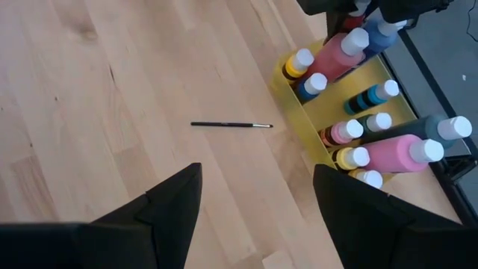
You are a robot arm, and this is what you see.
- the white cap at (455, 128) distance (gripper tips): 33 cm
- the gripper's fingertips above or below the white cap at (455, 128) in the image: Below
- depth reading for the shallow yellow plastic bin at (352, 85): 48 cm
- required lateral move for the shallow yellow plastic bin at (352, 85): Right
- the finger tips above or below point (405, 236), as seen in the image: Above
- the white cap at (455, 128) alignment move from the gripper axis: Right 27 cm, down 5 cm
